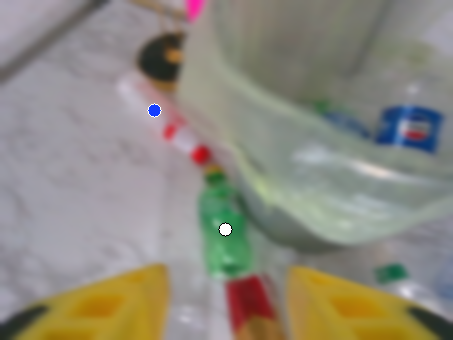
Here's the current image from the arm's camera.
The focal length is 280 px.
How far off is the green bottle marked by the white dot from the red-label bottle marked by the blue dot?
Approximately 0.231 m.
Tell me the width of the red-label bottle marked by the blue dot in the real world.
Approximately 0.050 m.
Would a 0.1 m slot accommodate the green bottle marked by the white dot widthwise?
Yes.
